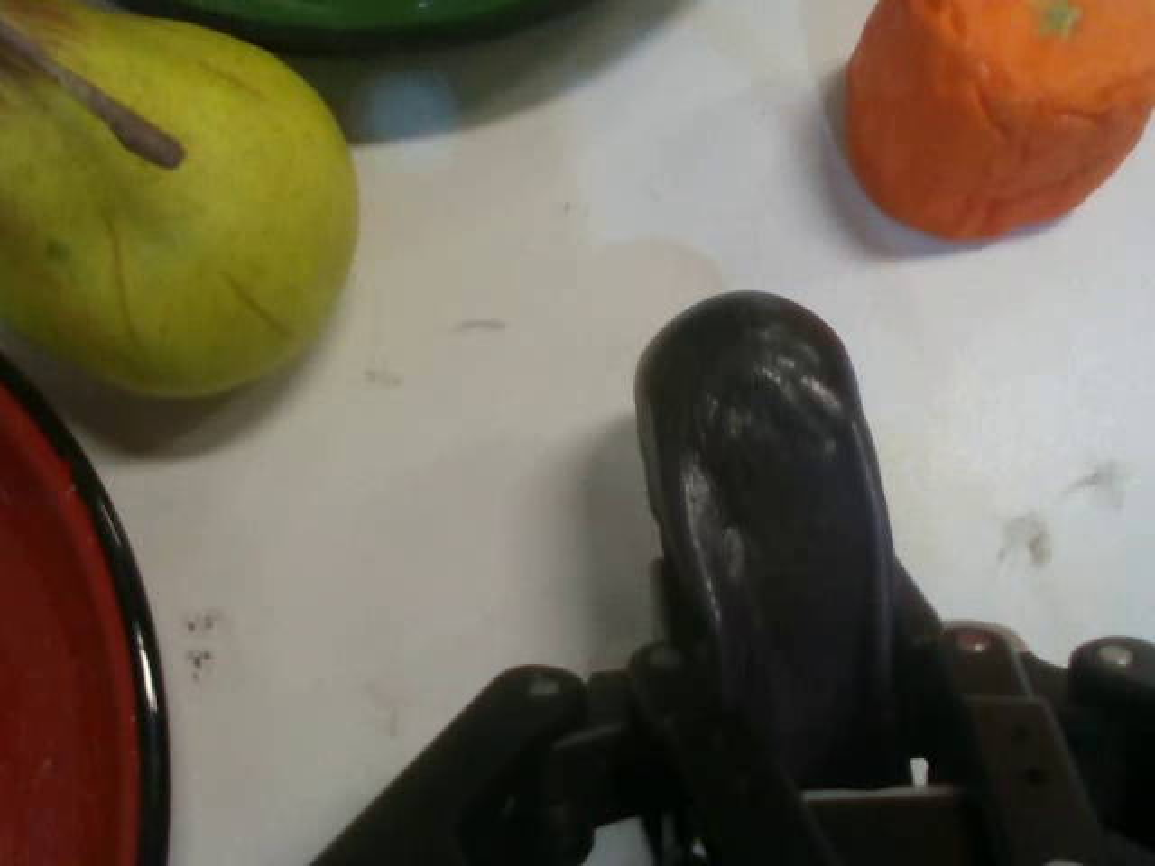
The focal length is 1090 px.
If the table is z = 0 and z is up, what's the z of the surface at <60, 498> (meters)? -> Roughly 0.034 m.
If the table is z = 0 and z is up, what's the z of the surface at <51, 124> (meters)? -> Roughly 0.080 m.
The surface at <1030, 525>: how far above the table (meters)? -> Roughly 0.000 m.
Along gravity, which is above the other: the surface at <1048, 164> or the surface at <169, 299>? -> The surface at <169, 299>.
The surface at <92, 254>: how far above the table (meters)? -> Roughly 0.061 m.
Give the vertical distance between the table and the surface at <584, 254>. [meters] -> Roughly 0.000 m.
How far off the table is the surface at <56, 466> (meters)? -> Roughly 0.034 m.
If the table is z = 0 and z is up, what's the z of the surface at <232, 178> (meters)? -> Roughly 0.058 m.
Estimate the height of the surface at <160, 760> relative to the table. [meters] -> Roughly 0.034 m.
